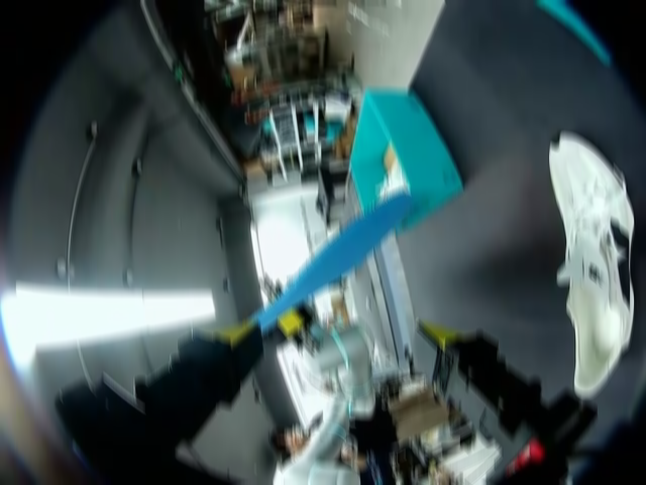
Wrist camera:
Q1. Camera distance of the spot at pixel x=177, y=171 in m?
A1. I'd estimate 2.9 metres.

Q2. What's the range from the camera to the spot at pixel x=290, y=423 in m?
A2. The spot at pixel x=290, y=423 sits about 4.2 metres away.

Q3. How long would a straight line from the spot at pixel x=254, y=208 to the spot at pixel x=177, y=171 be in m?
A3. Just about 2.3 metres.

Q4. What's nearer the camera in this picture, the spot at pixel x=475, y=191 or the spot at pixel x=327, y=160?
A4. The spot at pixel x=475, y=191.

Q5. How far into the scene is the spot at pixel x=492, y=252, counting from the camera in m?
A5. Depth: 0.3 metres.

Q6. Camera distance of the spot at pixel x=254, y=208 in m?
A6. Somewhere near 5.0 metres.

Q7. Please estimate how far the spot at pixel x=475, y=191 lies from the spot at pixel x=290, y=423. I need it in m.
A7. Around 6.5 metres, point to point.

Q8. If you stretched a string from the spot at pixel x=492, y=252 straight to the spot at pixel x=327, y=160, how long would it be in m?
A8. ~4.9 metres

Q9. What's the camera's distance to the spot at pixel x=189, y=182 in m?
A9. Maybe 3.3 metres.

